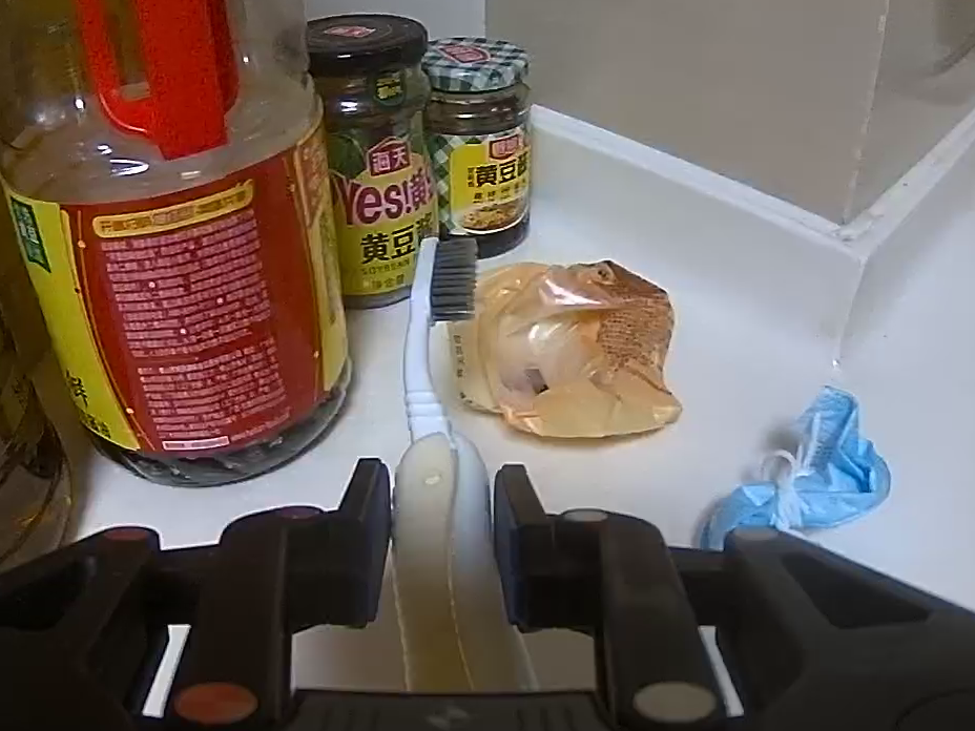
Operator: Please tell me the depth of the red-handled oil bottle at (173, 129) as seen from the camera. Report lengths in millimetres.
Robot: 203 millimetres
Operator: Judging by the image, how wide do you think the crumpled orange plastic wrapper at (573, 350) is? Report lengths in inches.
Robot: 3.1 inches
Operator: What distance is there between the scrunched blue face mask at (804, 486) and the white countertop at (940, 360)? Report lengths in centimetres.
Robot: 15.8 centimetres
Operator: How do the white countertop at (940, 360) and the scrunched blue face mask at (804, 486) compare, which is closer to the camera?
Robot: the scrunched blue face mask
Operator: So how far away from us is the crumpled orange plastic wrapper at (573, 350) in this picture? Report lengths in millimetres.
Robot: 278 millimetres
